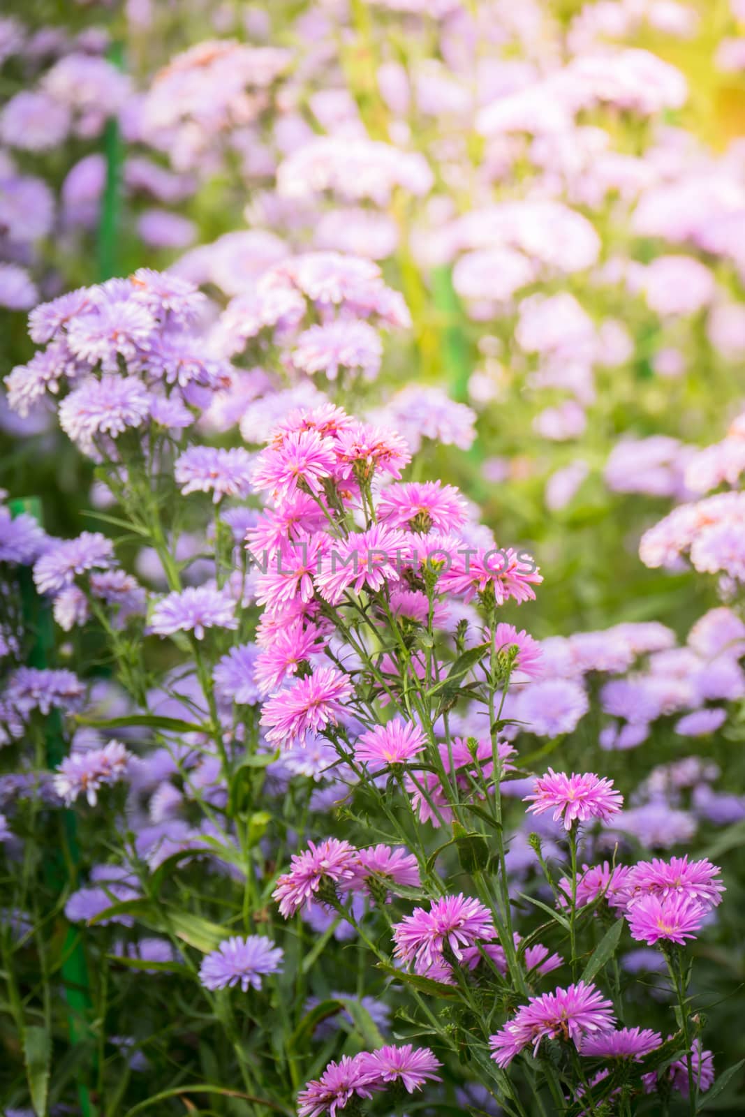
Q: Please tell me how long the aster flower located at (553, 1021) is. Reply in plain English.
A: It comes to about 1.5 in.
